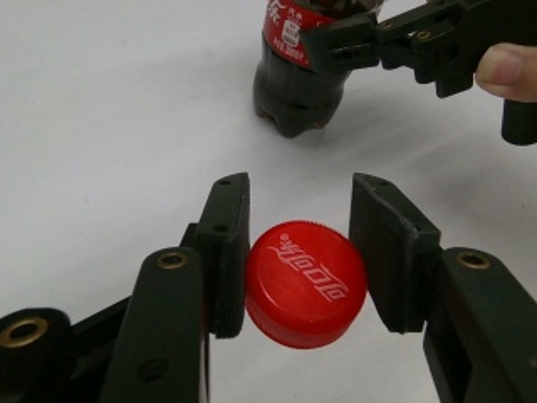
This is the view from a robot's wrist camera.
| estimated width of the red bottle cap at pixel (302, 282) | 2.7 cm. |
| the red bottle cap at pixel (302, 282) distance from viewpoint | 7.8 cm. |
